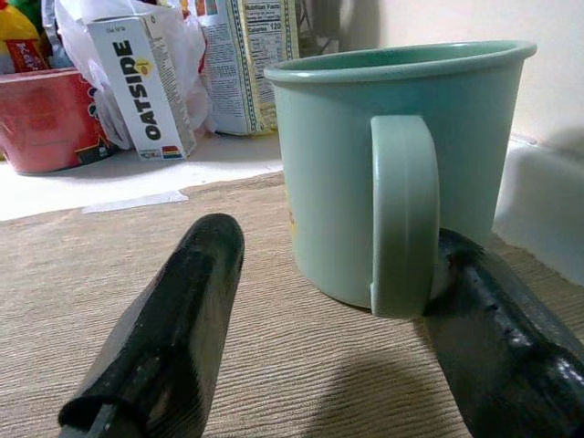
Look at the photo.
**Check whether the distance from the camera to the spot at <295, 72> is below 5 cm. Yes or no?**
no

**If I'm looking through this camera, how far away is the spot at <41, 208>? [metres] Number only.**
0.254

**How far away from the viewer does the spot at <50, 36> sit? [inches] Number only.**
15.6

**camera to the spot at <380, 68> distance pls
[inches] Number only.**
3.5

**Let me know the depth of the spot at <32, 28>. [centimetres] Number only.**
40.6

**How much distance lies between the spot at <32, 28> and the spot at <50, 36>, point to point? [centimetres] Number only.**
3.0

